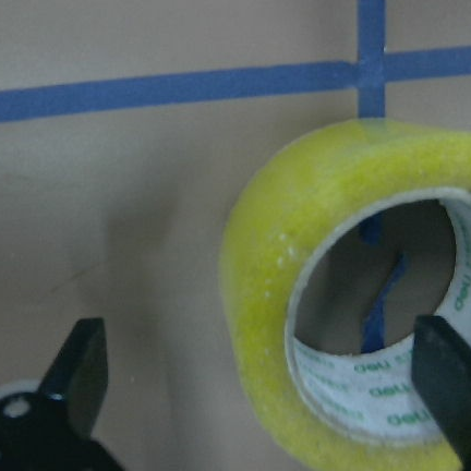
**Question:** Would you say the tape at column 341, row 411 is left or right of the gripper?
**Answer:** right

